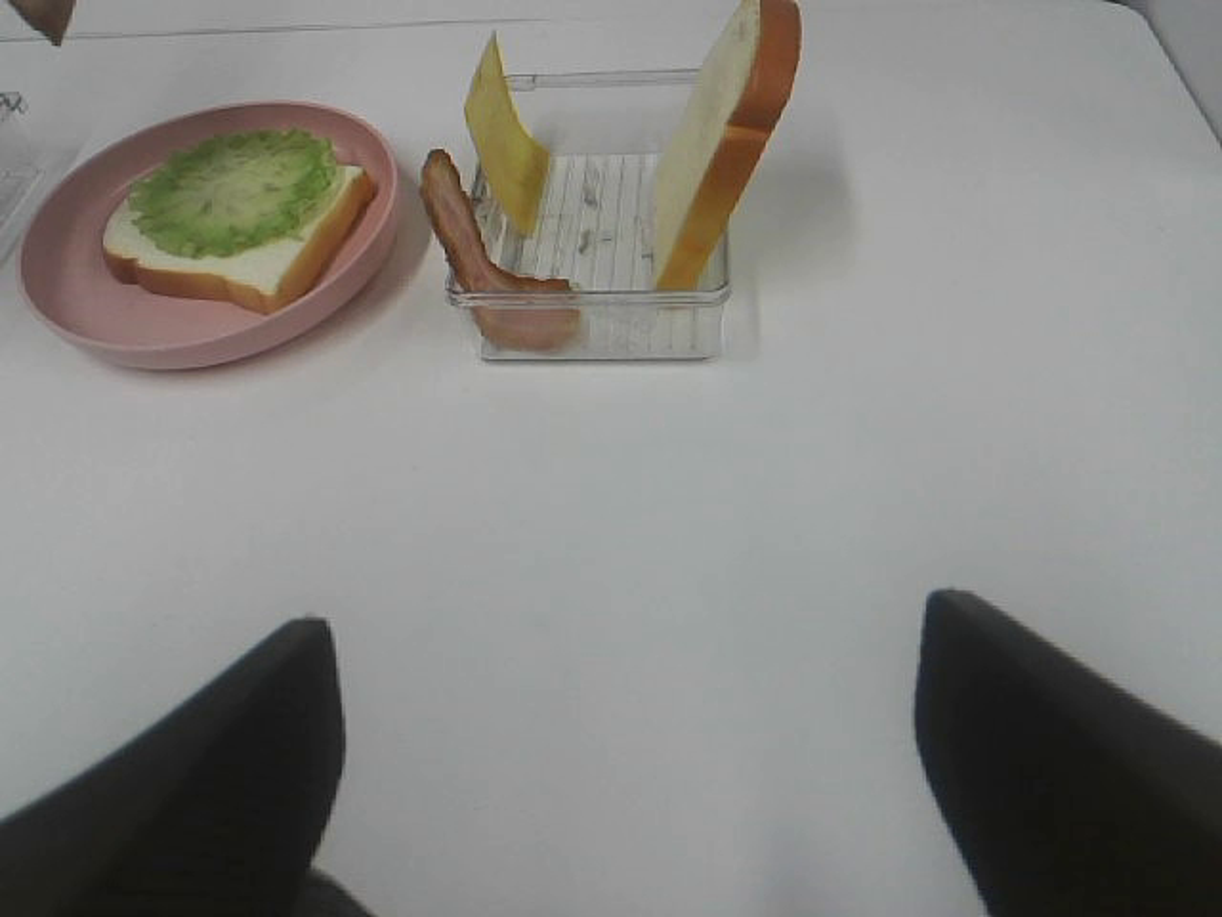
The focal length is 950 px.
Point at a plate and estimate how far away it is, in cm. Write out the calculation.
Position in the image: (134, 325)
Edge pixels: (27, 299), (398, 175)
Size in the image = √((398 − 27)² + (299 − 175)²) = 391 px
Real size ≈ 20.1 cm
Depth = focal length × real size / size in the image = 950 × 20.1 / 391 = 48.8 cm
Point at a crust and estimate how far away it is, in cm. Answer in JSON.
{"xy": [188, 285], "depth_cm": 51.3}
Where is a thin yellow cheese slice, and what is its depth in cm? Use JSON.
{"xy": [516, 161], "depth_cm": 54.4}
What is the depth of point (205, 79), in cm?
67.2
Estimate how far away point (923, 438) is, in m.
0.433
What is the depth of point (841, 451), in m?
0.431
